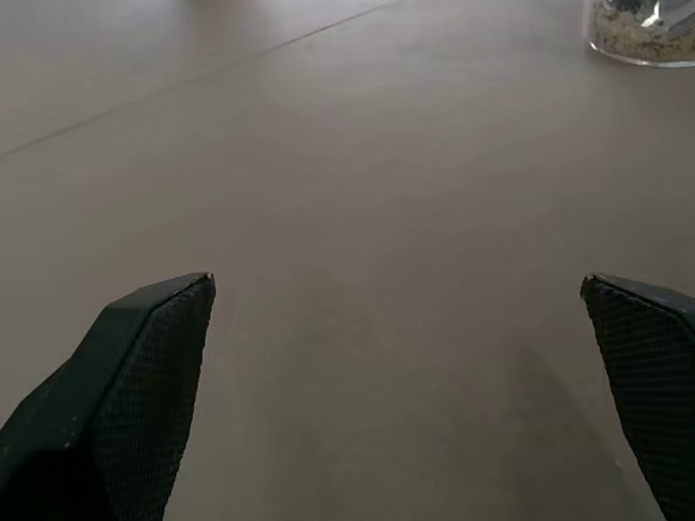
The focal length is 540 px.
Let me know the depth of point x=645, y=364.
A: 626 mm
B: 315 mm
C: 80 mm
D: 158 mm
C
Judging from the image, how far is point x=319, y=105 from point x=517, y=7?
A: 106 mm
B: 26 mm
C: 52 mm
A
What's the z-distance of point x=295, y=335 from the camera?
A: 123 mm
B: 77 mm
A
